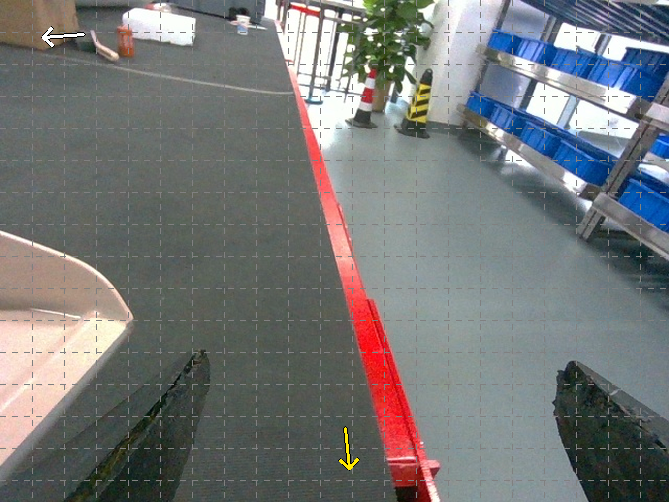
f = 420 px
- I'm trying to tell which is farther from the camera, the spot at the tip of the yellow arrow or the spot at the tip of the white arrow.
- the spot at the tip of the white arrow
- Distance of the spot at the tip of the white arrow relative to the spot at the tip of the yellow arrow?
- 1440 mm
